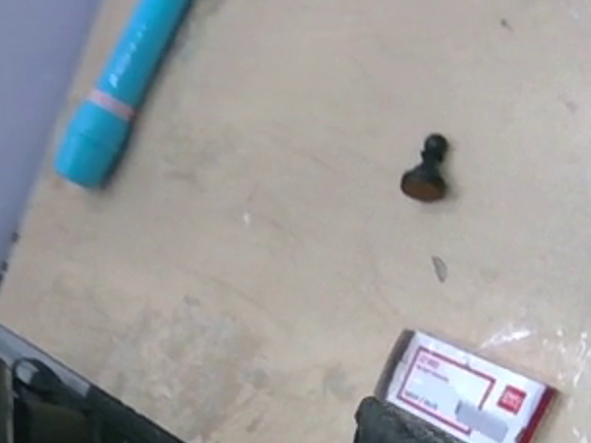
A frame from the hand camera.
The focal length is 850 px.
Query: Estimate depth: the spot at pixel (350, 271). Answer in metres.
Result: It's roughly 0.466 metres from the lens.
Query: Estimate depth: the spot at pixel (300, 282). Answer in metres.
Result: It's roughly 0.486 metres from the lens.
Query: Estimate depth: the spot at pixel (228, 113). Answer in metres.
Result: It's roughly 0.581 metres from the lens.
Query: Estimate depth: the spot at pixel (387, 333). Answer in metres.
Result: It's roughly 0.438 metres from the lens.
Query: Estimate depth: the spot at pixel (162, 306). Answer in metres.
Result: It's roughly 0.563 metres from the lens.
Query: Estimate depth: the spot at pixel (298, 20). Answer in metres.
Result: It's roughly 0.564 metres from the lens.
